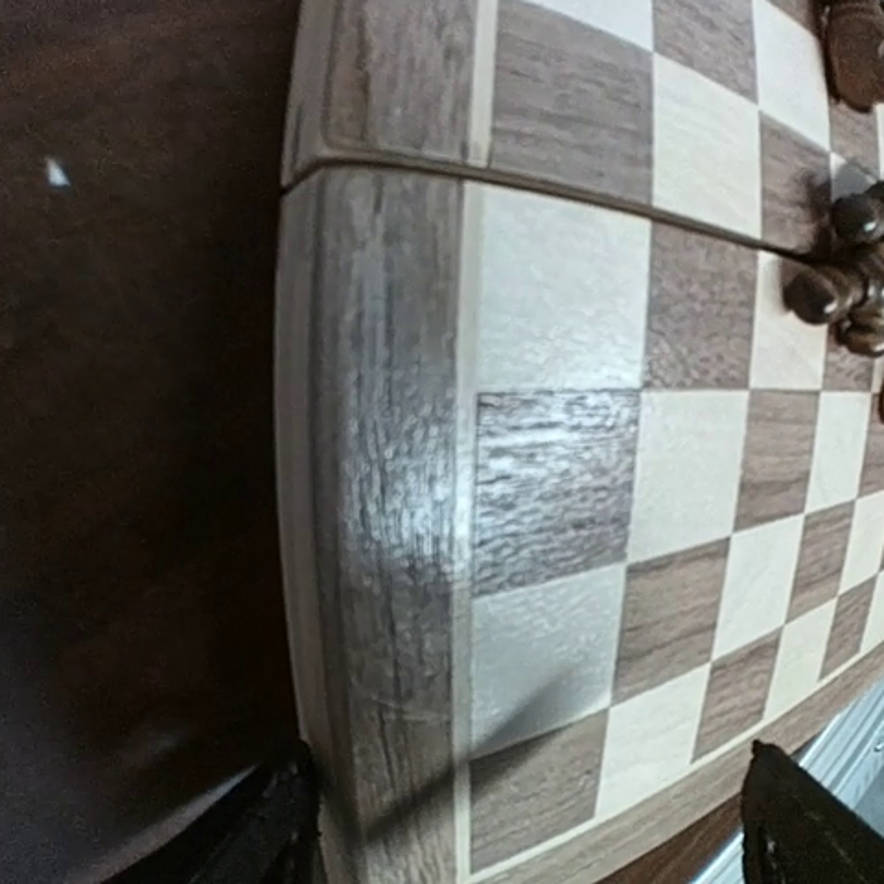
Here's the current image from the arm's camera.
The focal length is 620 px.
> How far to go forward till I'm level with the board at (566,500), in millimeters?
24 millimeters.
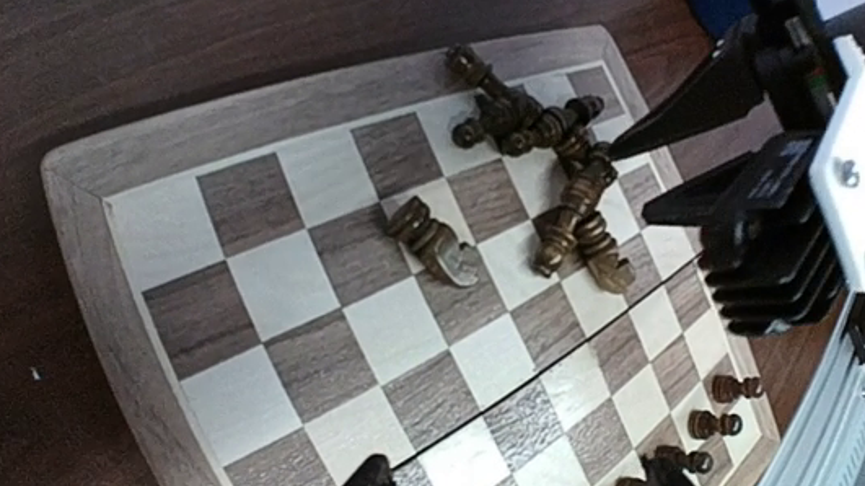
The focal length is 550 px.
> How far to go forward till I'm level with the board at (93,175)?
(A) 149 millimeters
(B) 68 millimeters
B
